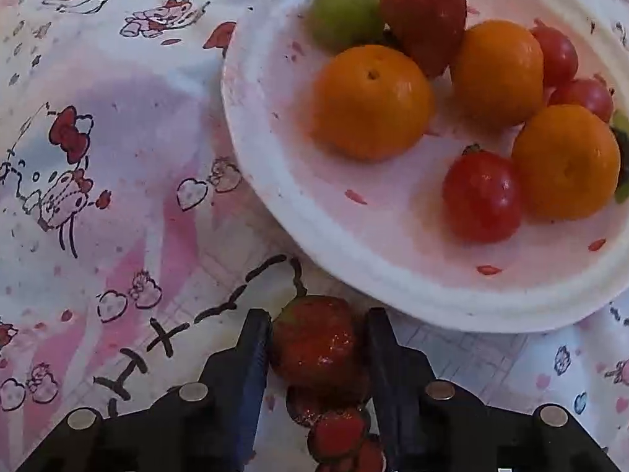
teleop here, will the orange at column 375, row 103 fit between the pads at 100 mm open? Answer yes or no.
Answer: Yes.
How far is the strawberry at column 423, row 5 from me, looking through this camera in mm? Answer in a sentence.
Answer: The strawberry at column 423, row 5 appears at a camera distance of 120 mm.
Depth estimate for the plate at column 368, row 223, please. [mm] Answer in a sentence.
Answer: The distance from the camera to the plate at column 368, row 223 is 132 mm.
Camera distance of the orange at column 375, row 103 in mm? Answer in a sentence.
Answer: By my estimate, the orange at column 375, row 103 is 120 mm from the camera.
